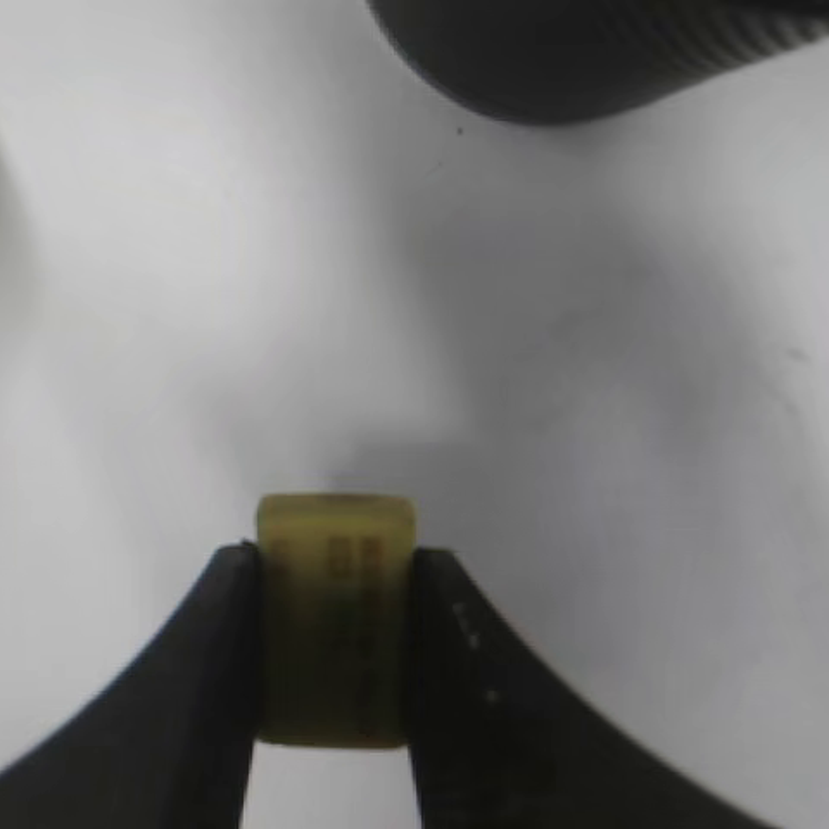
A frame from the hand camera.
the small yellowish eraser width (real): 2 cm
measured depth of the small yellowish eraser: 11 cm
